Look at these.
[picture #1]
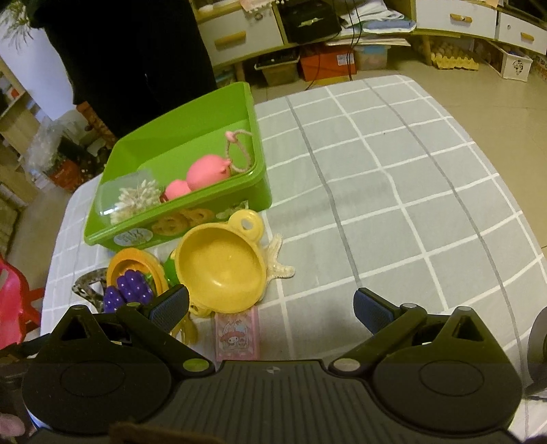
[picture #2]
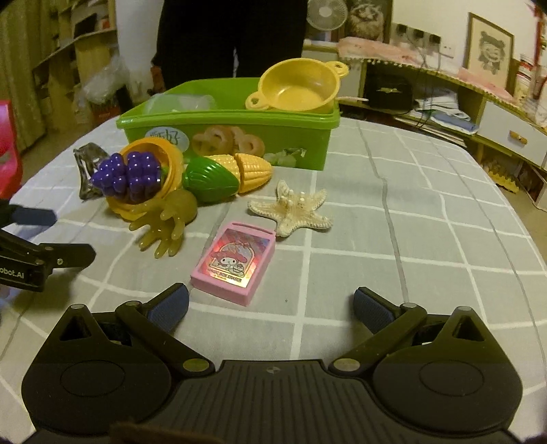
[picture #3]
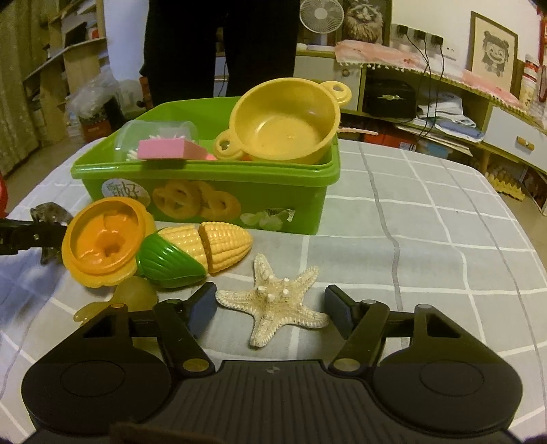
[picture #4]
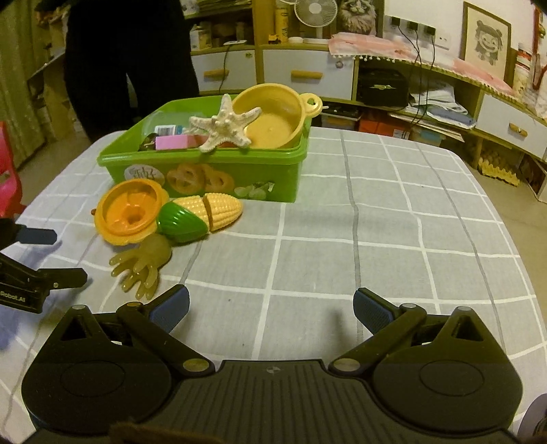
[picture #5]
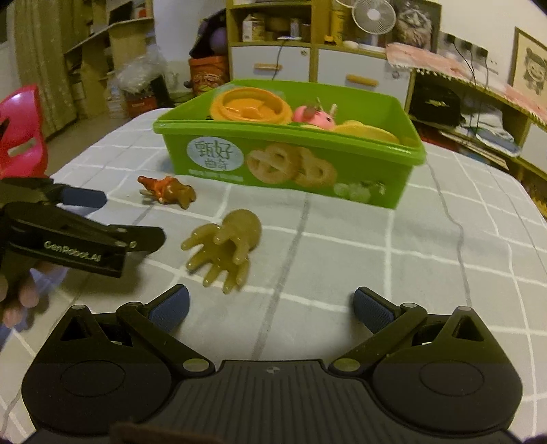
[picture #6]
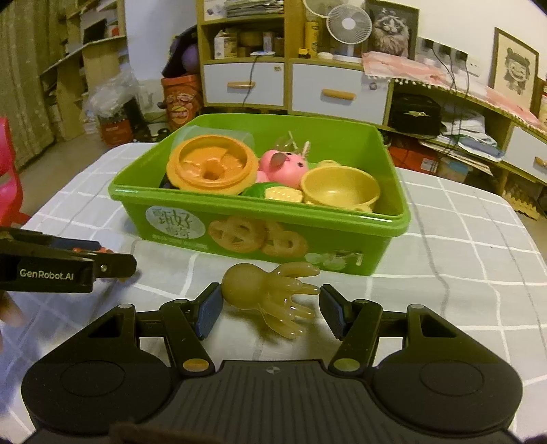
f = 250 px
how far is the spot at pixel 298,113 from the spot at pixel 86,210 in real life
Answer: approximately 85.4 centimetres
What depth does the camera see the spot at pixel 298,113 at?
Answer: approximately 92.6 centimetres
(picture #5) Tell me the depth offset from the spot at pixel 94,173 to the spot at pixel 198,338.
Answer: approximately -14.6 centimetres
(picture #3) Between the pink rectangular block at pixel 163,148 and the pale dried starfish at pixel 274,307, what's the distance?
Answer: approximately 12.7 centimetres
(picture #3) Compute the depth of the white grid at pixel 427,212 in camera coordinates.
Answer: approximately 22.9 centimetres
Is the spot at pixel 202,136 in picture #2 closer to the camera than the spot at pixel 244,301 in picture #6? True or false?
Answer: false
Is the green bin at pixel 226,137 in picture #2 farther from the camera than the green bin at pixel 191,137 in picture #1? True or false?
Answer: false
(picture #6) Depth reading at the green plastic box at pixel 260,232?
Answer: approximately 18.5 centimetres
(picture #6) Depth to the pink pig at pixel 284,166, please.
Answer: approximately 24.4 centimetres
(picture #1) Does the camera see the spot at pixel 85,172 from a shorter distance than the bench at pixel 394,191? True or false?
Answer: false
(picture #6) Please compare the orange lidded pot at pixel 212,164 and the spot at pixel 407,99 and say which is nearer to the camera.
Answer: the orange lidded pot at pixel 212,164
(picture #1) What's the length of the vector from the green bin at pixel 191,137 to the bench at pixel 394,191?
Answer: approximately 31.7 centimetres
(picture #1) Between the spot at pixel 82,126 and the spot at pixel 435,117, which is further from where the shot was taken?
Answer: the spot at pixel 82,126
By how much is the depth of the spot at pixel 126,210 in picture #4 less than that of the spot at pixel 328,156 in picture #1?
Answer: 5.3 centimetres
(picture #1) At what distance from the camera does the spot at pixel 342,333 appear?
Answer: approximately 19.7 centimetres
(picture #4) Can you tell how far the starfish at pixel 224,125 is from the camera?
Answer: approximately 21.1 centimetres
